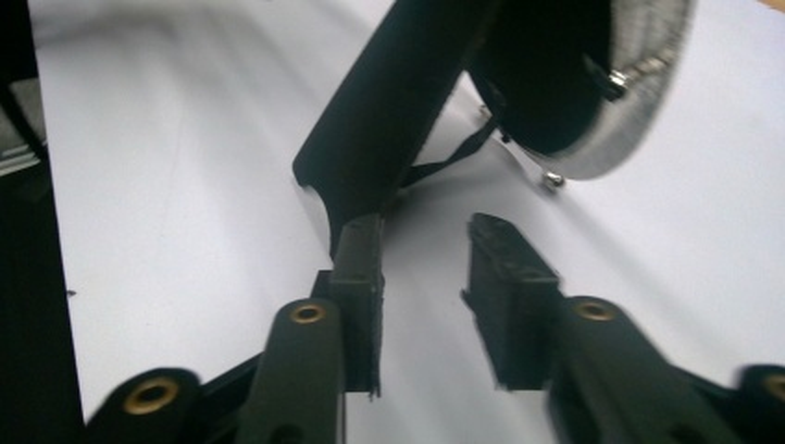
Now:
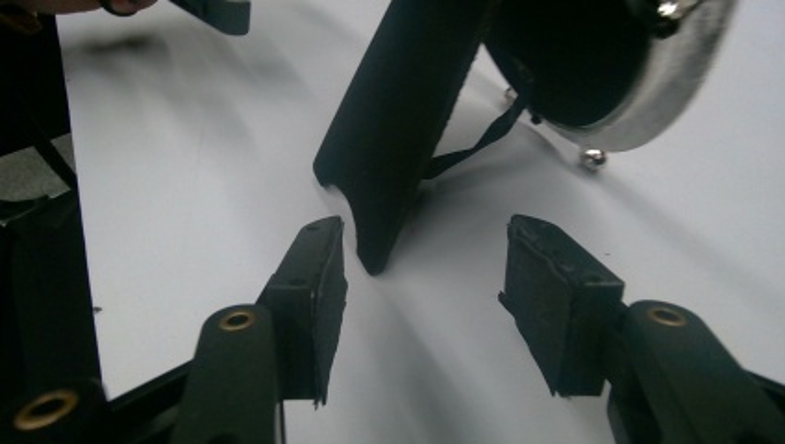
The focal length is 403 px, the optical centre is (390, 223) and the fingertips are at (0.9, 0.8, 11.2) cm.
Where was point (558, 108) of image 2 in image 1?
[525, 132]
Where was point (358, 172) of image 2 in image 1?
[336, 176]
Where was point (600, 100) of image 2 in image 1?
[561, 134]
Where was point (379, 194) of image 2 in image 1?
[356, 201]
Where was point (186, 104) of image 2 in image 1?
[176, 89]
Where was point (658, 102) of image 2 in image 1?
[608, 146]
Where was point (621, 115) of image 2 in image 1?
[577, 151]
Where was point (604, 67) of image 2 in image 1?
[562, 106]
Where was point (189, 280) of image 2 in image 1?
[166, 269]
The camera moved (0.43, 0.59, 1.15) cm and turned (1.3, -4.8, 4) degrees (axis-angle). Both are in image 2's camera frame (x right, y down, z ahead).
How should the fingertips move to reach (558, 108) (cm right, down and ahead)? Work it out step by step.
Match in image 1: (525, 132)
Lens distortion: small
Without the rotation = (525, 132) rotated by (-1.3, 4.8, -4) degrees = (556, 128)
Shift in y = 128 − 108 = 20 px
Pixels from centre = 128 − 223 = -95 px
Depth = (focal length × move down − pixels from centre × move ahead) ÷ shift = (403 × 0.59 − (-95) × 1.15) ÷ 20 = (237.77 − (-109.25)) ÷ 20 = 347.02 ÷ 20 = 17.4 cm
Right of the camera = (x − centre x) × depth ÷ focal length = (558 − 390) × 17.4 ÷ 403 = 7.3 cm
Down from the camera = (y − centre y) × depth ÷ focal length = (108 − 223) × 17.4 ÷ 403 = -5.0 cm
From the fingertips = (right, down, depth) − fingertips = (7.3, -5.0, 17.4) − (0.9, 0.8, 11.2) = (6.4, -5.8, 6.2) cm
Is that point where the fingertips would close? no
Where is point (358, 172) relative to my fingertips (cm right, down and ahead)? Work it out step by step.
Match in image 1: (336, 176)
Lens distortion: small
Without the rotation = (336, 176) rotated by (-1.3, 4.8, -4) degrees = (367, 188)
Shift in y = 188 − 172 = 16 px
Pixels from centre = 188 − 223 = -35 px
Depth = (focal length × move down − pixels from centre × move ahead) ÷ shift = (403 × 0.59 − (-35) × 1.15) ÷ 16 = (237.77 − (-40.25)) ÷ 16 = 278.02 ÷ 16 = 17.4 cm
Right of the camera = (x − centre x) × depth ÷ focal length = (358 − 390) × 17.4 ÷ 403 = -1.4 cm
Down from the camera = (y − centre y) × depth ÷ focal length = (172 − 223) × 17.4 ÷ 403 = -2.2 cm
From the fingertips = (right, down, depth) − fingertips = (-1.4, -2.2, 17.4) − (0.9, 0.8, 11.2) = (-2.3, -3.0, 6.2) cm
Is that point where the fingertips would close? no
